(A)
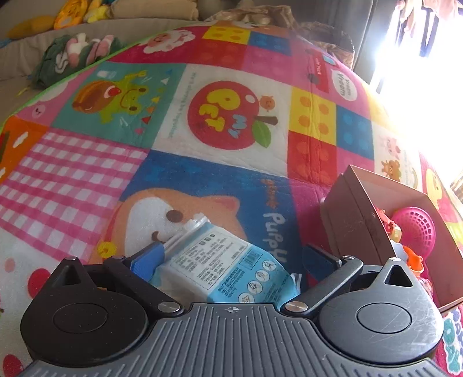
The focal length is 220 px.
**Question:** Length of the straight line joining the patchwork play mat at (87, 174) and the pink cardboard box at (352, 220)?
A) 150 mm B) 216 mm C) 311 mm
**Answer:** C

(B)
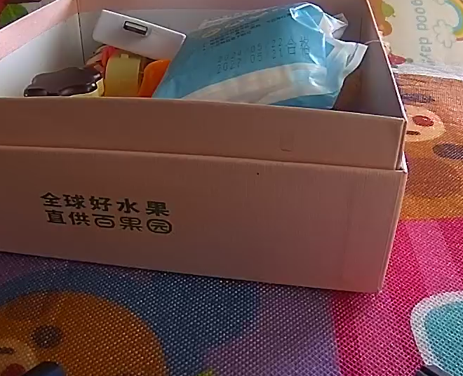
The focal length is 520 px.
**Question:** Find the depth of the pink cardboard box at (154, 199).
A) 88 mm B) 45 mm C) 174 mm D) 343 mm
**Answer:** C

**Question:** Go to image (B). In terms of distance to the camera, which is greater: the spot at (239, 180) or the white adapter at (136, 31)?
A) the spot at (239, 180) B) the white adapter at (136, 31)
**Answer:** B

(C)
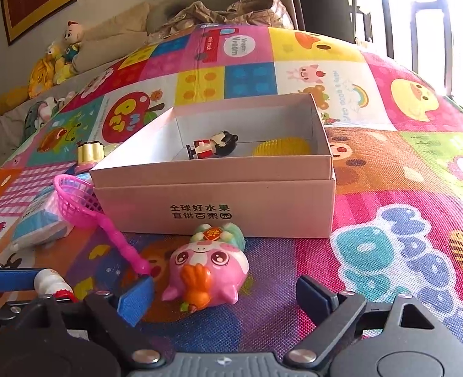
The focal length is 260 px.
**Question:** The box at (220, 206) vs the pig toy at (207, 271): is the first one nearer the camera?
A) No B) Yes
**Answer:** A

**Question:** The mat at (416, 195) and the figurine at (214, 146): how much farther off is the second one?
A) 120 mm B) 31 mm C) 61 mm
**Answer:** A

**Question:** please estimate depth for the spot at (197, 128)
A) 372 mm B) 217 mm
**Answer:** A

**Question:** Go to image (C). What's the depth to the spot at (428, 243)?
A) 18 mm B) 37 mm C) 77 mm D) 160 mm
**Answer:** D

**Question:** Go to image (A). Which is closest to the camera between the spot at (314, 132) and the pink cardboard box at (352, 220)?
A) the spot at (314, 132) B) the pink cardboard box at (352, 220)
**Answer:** B

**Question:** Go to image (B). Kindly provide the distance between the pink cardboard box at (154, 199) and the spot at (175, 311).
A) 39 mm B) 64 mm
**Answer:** A

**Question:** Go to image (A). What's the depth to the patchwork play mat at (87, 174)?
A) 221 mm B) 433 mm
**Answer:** A

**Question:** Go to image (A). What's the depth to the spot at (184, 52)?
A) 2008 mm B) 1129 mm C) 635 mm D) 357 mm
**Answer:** D

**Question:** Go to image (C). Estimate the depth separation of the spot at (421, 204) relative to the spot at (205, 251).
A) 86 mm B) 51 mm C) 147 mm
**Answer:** B

